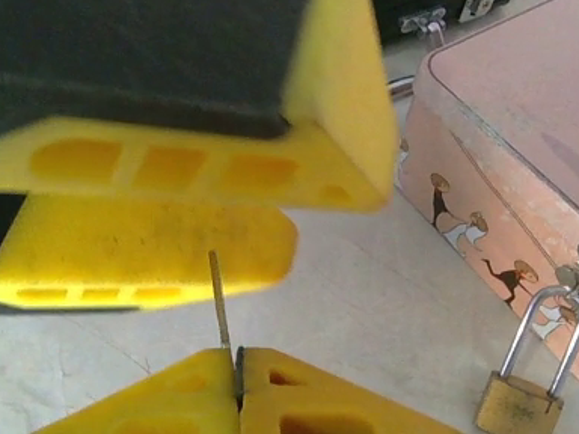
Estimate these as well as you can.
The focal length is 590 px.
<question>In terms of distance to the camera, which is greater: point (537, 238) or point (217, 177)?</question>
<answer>point (537, 238)</answer>
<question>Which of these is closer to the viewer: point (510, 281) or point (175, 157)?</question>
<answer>point (175, 157)</answer>
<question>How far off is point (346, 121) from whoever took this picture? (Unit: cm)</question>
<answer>7.2 centimetres</answer>
